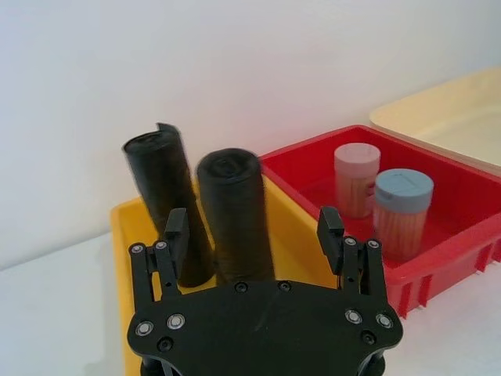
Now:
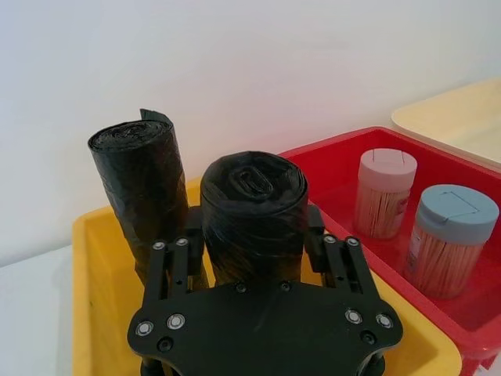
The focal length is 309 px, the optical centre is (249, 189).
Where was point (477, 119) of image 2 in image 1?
[455, 109]
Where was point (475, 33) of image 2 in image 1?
[443, 31]
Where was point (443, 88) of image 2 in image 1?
[419, 82]
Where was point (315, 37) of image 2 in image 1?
[288, 52]
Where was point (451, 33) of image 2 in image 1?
[418, 33]
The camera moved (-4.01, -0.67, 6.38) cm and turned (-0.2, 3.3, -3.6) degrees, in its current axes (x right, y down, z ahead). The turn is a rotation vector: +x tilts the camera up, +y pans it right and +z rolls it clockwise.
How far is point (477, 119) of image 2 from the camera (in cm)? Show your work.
Same point in image 1: (455, 109)
Lens distortion: small
With the camera's turn undone = (455, 109) rotated by (0.2, -3.3, 3.6) degrees = (435, 123)
Parallax in x = 435 - 477 = -42 px
Pixels from centre = 435 - 249 = 186 px
Depth = (focal length × move right - pixels from centre × move ahead) / parallax = (309 × (-4.01) - 186 × 6.38) / (-42) = (-1239.09 - 1186.68) / (-42) = -2425.77 / (-42) = 57.8 cm
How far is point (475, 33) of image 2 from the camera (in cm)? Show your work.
Same point in image 1: (443, 31)
Lens distortion: small
With the camera's turn undone = (443, 31) rotated by (0.2, -3.3, 3.6) degrees = (428, 47)
Parallax in x = 428 - 475 = -47 px
Pixels from centre = 428 - 249 = 179 px
Depth = (focal length × move right - pixels from centre × move ahead) / parallax = (309 × (-4.01) - 179 × 6.38) / (-47) = (-1239.09 - 1142.02) / (-47) = -2381.11 / (-47) = 50.7 cm
